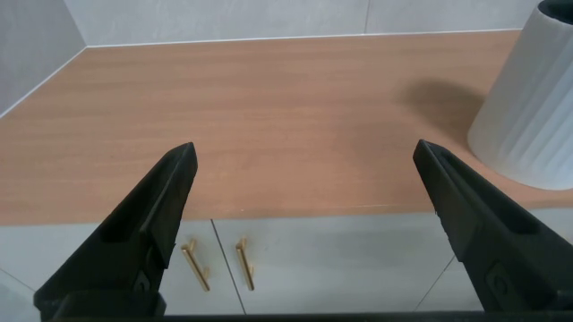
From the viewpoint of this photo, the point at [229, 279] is 0.558m away.
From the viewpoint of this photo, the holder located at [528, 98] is 0.357m away.
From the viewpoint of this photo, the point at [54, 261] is 0.471m away.
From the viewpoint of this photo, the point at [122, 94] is 0.619m away.
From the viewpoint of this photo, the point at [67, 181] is 0.432m away.
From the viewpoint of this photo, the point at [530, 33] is 0.347m away.
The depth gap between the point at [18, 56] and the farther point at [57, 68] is 0.104m.
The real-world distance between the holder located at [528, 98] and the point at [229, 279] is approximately 0.547m.
